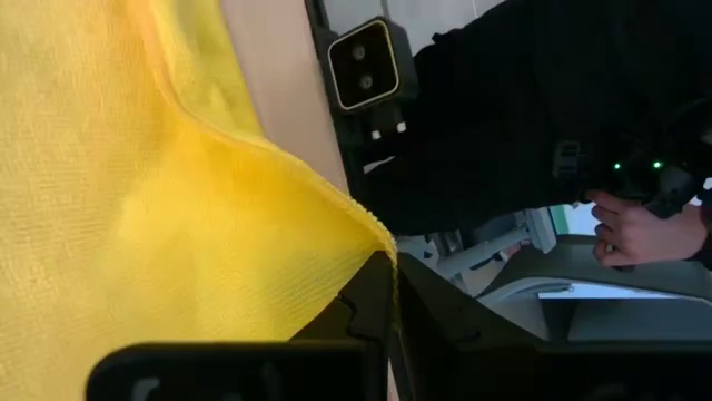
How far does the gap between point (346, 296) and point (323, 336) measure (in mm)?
17

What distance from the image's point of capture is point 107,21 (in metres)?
0.14

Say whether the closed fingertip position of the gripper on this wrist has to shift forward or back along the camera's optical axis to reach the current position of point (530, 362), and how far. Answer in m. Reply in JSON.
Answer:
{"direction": "back", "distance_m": 0.074}

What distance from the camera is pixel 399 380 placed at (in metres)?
0.24

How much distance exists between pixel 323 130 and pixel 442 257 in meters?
1.11

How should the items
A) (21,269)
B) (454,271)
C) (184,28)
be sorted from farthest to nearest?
(454,271), (184,28), (21,269)

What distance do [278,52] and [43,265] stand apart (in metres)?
0.15

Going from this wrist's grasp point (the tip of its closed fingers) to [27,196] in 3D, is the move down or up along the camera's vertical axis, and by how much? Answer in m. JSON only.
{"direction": "up", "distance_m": 0.021}

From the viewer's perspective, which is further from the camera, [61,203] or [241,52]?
[241,52]

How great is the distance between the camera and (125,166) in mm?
137

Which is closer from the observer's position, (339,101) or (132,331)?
(132,331)

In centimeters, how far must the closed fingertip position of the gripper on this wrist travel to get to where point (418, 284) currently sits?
2.8

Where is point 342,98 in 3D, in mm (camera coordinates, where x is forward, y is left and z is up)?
(224, 11, 65)

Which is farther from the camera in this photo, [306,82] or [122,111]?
[306,82]

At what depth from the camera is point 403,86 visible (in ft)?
0.68

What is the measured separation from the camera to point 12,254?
0.11m

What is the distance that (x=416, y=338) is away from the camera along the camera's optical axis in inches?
3.06

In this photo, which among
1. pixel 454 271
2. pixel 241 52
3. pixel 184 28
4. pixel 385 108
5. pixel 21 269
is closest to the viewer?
pixel 21 269

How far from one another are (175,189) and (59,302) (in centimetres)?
5.4

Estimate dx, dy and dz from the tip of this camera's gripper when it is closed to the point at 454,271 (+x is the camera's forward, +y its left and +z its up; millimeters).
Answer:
(1100, -310, -207)

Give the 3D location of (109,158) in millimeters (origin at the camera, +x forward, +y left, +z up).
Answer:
(133, 93, 17)

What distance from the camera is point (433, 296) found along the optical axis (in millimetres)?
74

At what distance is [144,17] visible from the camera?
0.14 meters

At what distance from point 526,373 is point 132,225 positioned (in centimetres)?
14.4

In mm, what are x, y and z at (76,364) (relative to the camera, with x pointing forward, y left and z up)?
(114, 91, -52)

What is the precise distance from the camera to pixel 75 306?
0.384 ft

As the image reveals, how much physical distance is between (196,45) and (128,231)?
0.09 meters
